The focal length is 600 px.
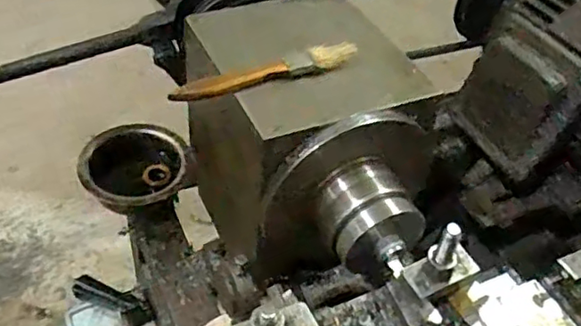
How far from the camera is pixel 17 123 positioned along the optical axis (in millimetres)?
1739

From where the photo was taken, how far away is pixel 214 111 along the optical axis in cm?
57.4

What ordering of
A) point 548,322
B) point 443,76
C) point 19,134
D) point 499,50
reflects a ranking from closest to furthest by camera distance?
point 548,322
point 499,50
point 443,76
point 19,134

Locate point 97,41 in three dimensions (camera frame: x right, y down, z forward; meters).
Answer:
(-0.207, -0.130, 0.625)

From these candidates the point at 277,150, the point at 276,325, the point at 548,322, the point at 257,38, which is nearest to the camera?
the point at 276,325

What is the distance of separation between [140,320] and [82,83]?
119.0cm

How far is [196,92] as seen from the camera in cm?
43.3

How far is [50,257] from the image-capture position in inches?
59.33

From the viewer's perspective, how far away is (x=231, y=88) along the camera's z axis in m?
0.443

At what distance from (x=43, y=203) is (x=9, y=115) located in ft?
0.995

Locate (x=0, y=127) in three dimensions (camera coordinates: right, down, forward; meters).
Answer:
(-0.853, -0.103, 1.716)

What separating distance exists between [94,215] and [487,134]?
121.3 centimetres

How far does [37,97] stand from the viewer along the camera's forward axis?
170.8 centimetres

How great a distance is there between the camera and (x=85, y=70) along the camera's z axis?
169.4 centimetres

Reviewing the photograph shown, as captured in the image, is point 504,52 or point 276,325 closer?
point 276,325

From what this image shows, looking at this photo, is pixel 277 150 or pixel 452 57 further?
pixel 452 57

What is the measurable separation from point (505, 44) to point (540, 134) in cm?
9.6

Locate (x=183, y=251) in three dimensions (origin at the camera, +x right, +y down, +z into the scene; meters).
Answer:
(-0.129, 0.106, 0.716)

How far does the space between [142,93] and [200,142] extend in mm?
1229

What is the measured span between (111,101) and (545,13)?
1.393 metres

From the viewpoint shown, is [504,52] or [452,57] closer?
[504,52]

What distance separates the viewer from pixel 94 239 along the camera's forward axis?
1.555 m

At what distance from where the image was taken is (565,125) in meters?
0.594
